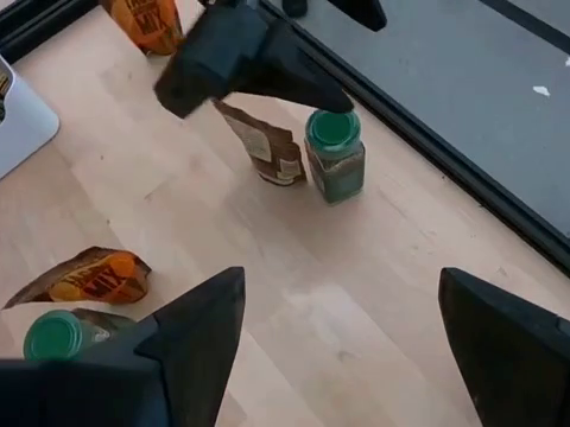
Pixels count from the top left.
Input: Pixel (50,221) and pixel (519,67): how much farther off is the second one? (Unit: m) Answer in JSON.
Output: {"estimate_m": 0.920}
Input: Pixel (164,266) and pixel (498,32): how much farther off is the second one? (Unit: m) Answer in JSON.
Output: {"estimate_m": 1.031}
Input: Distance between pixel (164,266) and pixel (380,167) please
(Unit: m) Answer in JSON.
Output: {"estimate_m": 0.249}
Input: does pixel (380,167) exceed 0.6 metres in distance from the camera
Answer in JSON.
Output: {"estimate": false}
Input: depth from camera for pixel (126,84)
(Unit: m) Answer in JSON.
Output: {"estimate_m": 0.503}
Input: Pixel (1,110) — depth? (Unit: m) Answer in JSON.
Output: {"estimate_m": 0.438}
